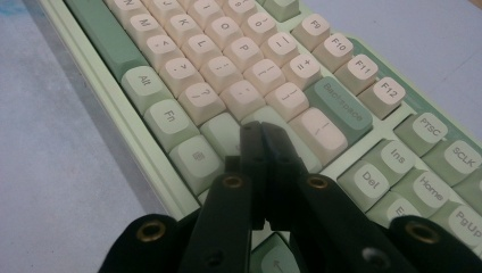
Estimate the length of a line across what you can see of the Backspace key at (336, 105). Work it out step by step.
Physical span ≈ 3.5 cm
Edge pixels: (315, 84), (364, 133)
Span in the image = √((364 - 315)² + (133 - 84)²) = 69 px
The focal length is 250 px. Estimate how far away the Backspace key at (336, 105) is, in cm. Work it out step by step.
Depth = focal length · physical span / span in the image = 250 · 3.5 / 69 = 12.7 cm
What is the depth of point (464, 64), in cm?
22.2
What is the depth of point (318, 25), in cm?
14.6
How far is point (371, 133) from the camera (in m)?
0.128
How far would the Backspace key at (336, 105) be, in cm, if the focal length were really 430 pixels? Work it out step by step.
Depth = focal length · physical span / span in the image = 430 · 3.5 / 69 = 21.8 cm
